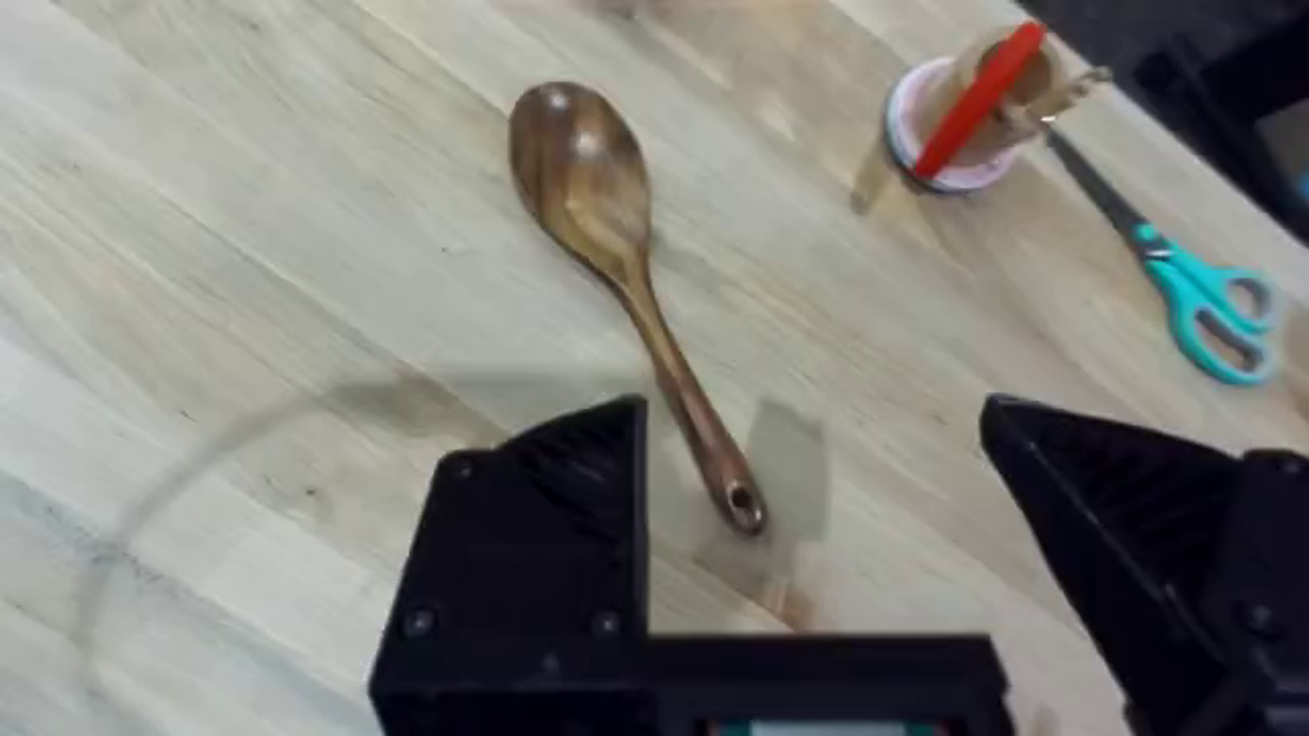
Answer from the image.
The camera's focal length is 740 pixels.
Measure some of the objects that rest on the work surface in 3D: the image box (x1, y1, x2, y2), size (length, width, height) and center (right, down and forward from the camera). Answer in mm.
1. brown wooden spoon: [509, 82, 767, 536], [252, 63, 22], [2, -33, 393] mm

